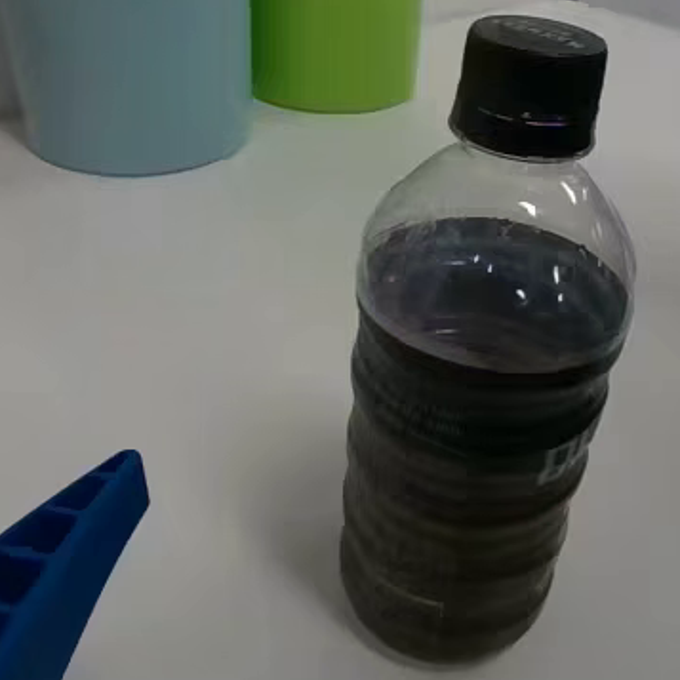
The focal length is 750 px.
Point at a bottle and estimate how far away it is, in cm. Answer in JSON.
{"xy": [494, 309], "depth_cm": 16.1}
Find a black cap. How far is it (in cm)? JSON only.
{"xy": [513, 84], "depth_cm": 14.8}
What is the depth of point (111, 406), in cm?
30.4
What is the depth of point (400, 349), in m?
0.17
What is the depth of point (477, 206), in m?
0.16
